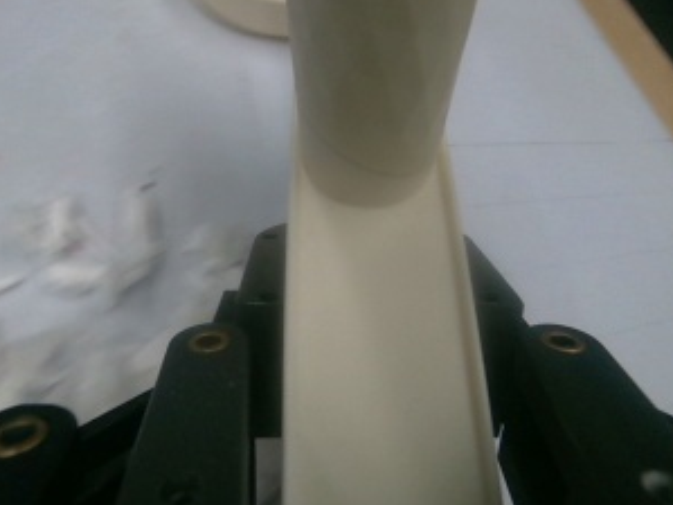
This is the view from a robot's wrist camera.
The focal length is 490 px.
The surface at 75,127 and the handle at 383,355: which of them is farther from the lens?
The surface at 75,127
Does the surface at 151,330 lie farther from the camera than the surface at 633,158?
No
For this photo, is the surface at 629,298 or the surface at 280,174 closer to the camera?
The surface at 280,174
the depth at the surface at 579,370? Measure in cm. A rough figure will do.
7 centimeters
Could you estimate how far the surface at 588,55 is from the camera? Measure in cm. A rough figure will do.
29 centimeters
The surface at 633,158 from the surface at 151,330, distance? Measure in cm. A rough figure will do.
25 centimeters
